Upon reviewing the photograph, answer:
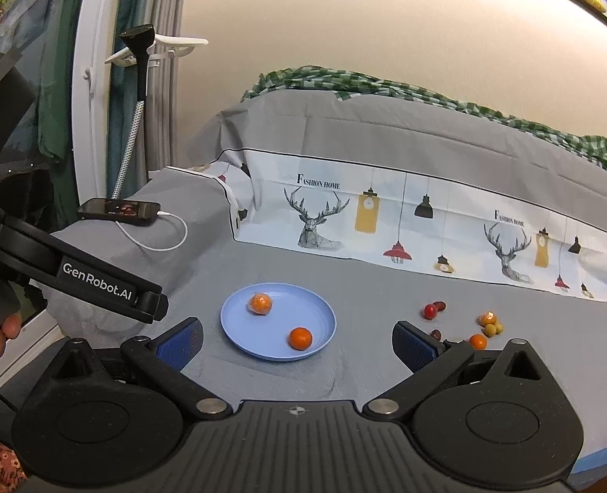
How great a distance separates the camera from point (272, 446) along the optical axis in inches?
1.74

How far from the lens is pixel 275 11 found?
83.9 cm

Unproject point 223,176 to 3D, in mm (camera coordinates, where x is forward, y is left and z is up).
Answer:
(773, 221, 195)

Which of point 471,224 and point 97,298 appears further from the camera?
point 471,224

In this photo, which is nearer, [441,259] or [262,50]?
[441,259]

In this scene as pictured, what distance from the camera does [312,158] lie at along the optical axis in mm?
853

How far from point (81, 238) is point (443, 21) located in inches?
48.36

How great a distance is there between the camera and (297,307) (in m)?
0.55

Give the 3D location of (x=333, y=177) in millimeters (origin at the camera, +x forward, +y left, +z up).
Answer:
(851, -89, 205)

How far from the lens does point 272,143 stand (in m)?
0.85

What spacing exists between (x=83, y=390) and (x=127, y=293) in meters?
0.10

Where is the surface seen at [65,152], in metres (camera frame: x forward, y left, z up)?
(1.048, 1.195, 0.485)

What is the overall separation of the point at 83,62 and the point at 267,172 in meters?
0.95

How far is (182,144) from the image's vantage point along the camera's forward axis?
1162 millimetres

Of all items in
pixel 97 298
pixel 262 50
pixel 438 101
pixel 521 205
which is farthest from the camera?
pixel 262 50

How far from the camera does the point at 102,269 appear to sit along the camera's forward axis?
12.8cm

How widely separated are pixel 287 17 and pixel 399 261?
958mm

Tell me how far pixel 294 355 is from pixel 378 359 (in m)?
0.14

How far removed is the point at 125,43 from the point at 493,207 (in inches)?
50.06

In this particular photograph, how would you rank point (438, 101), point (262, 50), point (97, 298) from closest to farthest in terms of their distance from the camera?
1. point (97, 298)
2. point (438, 101)
3. point (262, 50)

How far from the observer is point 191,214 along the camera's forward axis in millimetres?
585

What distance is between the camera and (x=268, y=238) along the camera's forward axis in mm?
818

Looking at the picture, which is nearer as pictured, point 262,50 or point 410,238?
point 410,238
